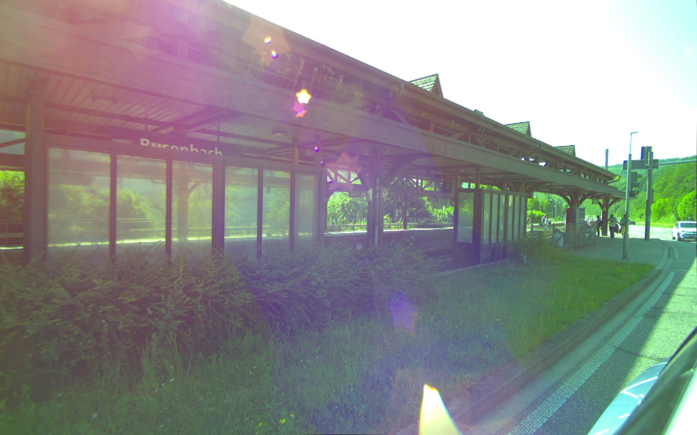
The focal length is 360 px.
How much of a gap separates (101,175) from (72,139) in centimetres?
51

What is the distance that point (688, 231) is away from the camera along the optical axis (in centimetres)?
2709

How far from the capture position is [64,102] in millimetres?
4639

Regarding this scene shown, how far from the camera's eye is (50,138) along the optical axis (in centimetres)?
362

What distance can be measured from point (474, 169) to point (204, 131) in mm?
8440

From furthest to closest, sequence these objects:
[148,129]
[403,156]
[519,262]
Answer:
[519,262] > [403,156] > [148,129]

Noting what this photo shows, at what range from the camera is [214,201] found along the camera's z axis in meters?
4.84

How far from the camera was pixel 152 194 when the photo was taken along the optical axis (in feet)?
14.2

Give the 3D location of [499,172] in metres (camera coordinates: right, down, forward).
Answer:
(5.28, -1.33, 12.25)

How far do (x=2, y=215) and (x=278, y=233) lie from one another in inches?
690

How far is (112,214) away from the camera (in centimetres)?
403

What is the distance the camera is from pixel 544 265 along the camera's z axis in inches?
384

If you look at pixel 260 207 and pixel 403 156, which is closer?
pixel 260 207

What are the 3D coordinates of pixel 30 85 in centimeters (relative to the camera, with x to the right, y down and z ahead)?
(-331, -130, 381)

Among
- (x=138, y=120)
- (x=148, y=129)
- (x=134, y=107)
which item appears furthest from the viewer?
(x=148, y=129)

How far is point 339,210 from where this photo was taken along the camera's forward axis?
34.0 meters

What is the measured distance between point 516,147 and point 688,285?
8772 mm

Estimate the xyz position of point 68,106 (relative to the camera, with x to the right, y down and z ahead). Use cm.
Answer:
(-386, -144, 506)

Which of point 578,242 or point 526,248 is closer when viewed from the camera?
point 526,248

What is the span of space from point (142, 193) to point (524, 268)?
8529 mm

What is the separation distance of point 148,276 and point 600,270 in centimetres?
1183

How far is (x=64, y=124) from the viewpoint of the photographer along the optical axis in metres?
5.90

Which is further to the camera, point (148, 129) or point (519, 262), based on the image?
point (519, 262)
